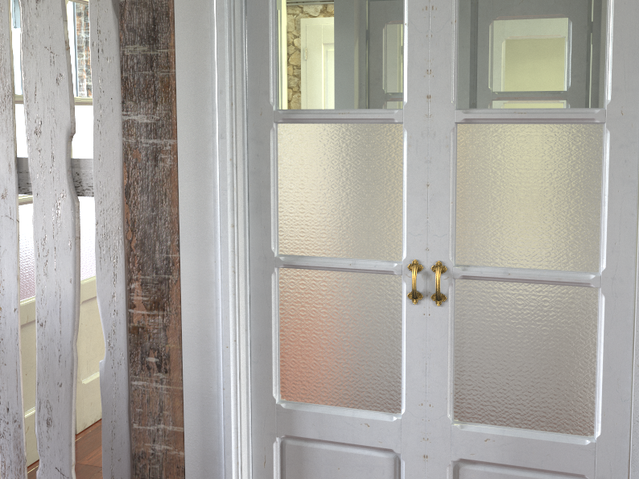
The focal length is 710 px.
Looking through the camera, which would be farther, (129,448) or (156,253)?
(129,448)

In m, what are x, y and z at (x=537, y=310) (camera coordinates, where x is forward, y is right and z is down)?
(1.84, 0.56, 0.18)

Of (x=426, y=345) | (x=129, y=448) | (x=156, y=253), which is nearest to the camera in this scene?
(x=426, y=345)

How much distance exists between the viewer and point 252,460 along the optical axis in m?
2.18

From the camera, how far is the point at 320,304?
2.04m

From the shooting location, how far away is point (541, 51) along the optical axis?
1730 millimetres

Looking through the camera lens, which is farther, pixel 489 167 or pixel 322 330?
pixel 322 330

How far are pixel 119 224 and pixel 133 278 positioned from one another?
0.18m

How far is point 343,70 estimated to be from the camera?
1905 mm

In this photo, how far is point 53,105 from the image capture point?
220 centimetres

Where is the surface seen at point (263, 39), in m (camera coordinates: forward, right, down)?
(1.95, -0.16, -0.55)

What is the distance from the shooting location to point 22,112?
10.1 ft

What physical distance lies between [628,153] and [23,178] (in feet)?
5.90

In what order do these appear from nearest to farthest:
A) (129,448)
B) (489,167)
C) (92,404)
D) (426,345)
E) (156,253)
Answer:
(489,167) < (426,345) < (156,253) < (129,448) < (92,404)

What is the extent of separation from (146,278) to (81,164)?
418mm

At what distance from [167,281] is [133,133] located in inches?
17.4

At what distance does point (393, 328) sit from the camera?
78.0 inches

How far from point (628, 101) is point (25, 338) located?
2653 mm

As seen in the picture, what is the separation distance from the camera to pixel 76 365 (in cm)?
234

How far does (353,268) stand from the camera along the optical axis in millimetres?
1973

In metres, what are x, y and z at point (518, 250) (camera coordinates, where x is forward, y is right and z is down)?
(1.83, 0.52, 0.03)

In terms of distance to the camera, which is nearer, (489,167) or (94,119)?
(489,167)

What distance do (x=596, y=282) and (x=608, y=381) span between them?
0.25 metres
